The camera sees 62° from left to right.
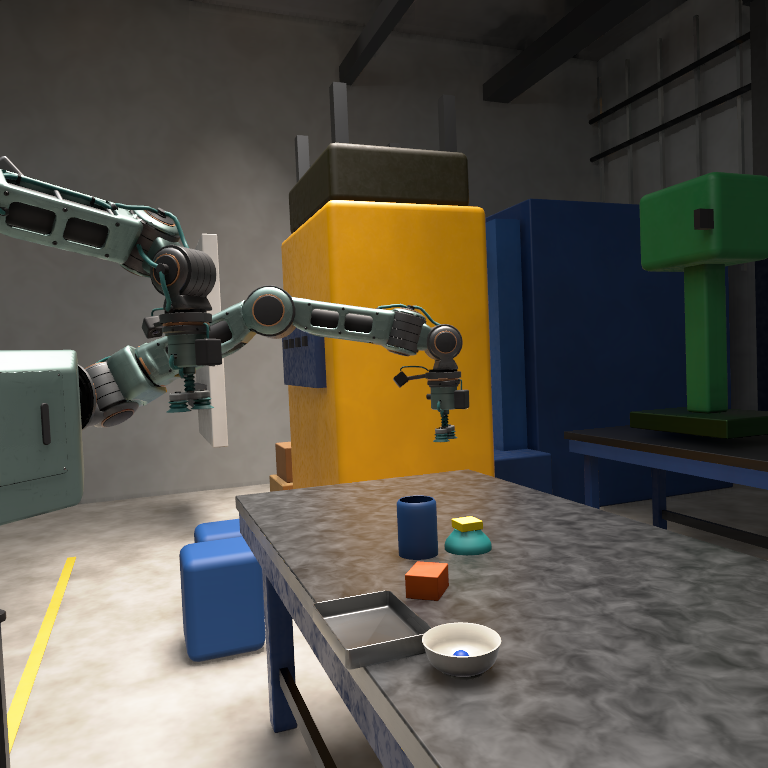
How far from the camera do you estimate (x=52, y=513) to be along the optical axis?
621.5cm

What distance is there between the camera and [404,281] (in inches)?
145.62

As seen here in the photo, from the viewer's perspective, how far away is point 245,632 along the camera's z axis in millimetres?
2991

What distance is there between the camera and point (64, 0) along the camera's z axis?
21.139 feet

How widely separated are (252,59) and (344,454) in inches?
214.33

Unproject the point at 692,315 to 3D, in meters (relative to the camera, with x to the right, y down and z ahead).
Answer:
(1.742, -0.387, 3.638)

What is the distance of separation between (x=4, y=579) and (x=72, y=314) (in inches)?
121.39

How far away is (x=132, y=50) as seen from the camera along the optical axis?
6.675 metres

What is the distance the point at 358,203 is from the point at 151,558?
2.899 m

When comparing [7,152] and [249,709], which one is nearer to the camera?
[249,709]

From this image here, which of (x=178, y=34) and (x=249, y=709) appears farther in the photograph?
(x=178, y=34)

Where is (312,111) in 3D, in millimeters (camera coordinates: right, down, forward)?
(-817, -3113, 7361)

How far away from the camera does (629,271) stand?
557.2 cm

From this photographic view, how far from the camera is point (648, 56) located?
7.871 metres

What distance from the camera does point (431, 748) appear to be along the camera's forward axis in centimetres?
81.6

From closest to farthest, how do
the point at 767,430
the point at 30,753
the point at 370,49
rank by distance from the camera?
the point at 30,753 → the point at 767,430 → the point at 370,49

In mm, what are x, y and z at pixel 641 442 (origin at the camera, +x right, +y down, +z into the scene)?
(1452, 330, 3633)

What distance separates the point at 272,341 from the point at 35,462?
20.635ft

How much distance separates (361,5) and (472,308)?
4997 millimetres

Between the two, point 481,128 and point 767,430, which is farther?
point 481,128

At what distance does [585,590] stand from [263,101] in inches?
277.91

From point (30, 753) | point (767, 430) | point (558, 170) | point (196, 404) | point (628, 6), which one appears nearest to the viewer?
point (196, 404)

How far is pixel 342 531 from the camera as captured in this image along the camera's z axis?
6.128 ft
